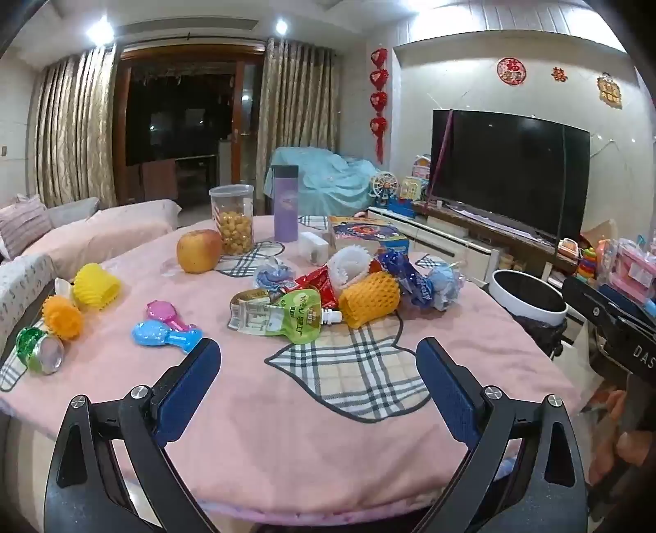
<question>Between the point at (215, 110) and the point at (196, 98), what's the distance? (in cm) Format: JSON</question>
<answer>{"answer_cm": 34.5}</answer>
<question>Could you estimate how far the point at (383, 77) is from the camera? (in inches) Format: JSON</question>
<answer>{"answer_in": 72.6}</answer>
